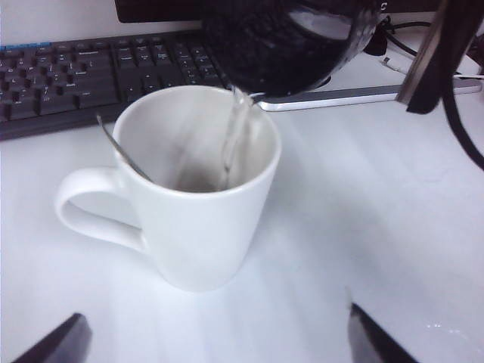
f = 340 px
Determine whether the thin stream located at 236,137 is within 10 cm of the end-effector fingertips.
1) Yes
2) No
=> 2)
